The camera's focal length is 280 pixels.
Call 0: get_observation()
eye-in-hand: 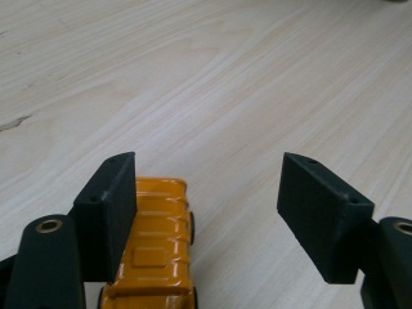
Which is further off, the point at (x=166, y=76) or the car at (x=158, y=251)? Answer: The point at (x=166, y=76).
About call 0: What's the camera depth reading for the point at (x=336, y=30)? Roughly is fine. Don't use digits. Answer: Twenty-six centimetres.
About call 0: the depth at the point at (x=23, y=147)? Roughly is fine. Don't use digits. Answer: Fifteen centimetres.
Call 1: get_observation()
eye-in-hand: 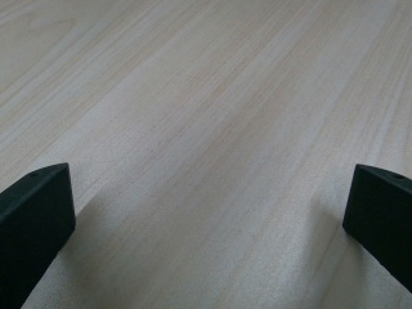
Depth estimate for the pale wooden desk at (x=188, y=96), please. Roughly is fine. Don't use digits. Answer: Twelve centimetres.
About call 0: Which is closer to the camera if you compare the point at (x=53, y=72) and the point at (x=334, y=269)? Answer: The point at (x=334, y=269).
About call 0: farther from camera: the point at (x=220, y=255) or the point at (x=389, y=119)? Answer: The point at (x=389, y=119).
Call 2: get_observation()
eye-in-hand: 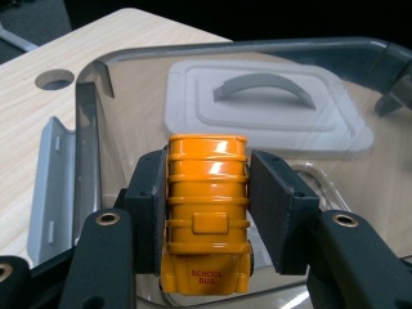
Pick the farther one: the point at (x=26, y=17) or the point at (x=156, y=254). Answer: The point at (x=26, y=17).
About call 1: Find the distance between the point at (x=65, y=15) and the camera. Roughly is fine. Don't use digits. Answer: Fourteen centimetres.
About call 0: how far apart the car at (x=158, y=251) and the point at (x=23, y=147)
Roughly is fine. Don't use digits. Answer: Eleven centimetres.
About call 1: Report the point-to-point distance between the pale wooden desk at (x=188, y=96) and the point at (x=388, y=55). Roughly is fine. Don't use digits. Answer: Ten centimetres.
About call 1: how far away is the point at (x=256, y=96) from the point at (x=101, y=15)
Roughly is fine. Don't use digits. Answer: Nine centimetres.
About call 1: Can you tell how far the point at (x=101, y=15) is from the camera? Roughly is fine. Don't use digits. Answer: Fourteen centimetres.
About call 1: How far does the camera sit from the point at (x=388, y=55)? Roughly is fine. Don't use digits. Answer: Fourteen centimetres.
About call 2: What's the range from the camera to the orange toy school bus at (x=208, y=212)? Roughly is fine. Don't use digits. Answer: Ten centimetres.
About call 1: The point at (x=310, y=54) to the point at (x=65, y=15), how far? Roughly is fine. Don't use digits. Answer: Thirteen centimetres.
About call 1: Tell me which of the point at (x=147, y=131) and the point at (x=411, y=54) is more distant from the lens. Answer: The point at (x=411, y=54).
